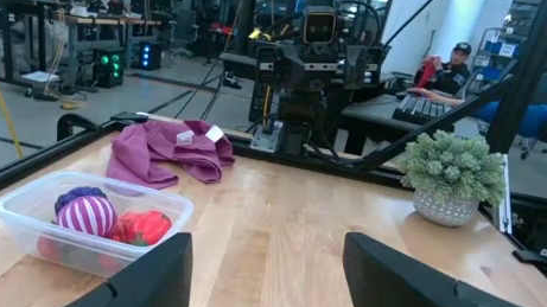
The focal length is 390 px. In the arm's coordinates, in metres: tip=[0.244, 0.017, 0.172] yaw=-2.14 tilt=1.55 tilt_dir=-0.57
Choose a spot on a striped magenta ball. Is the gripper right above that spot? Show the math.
Striped magenta ball: at (87, 216)
Going straight down, the gripper lands: below the image
Gap right in the image ≈ -0.132 m
Gap up in the image ≈ 0.227 m
Image right, in the arm's axes = (cos(yaw), sin(yaw)) = (cos(-2.14), sin(-2.14)) = (-0.539, -0.842)
Image up, in the arm's axes = (-sin(yaw), cos(yaw)) = (0.842, -0.539)
Move = gap right · image right + gap up · image up = -0.132 · (-0.539, -0.842) + 0.227 · (0.842, -0.539) = (0.262, -0.011) m
Goal = tip + move = (0.244, 0.017) + (0.262, -0.011) = (0.506, 0.006) m
Distance to move = √(0.262² + (-0.011)²) = 0.262 m
Lined up (within 0.02 m)? 0.262 ≥ 0.02, so no
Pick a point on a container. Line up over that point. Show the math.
Container: at (93, 254)
Going straight down, the gripper lands: below the image
Gap right in the image ≈ -0.118 m
Gap up in the image ≈ 0.206 m
Image right, in the arm's axes = (cos(yaw), sin(yaw)) = (cos(-2.14), sin(-2.14)) = (-0.539, -0.842)
Image up, in the arm's axes = (-sin(yaw), cos(yaw)) = (0.842, -0.539)
Move = gap right · image right + gap up · image up = -0.118 · (-0.539, -0.842) + 0.206 · (0.842, -0.539) = (0.237, -0.012) m
Goal = tip + move = (0.244, 0.017) + (0.237, -0.012) = (0.481, 0.005) m
Distance to move = √(0.237² + (-0.012)²) = 0.237 m
Already lined up (within 0.02 m)? 0.237 ≥ 0.02, so no
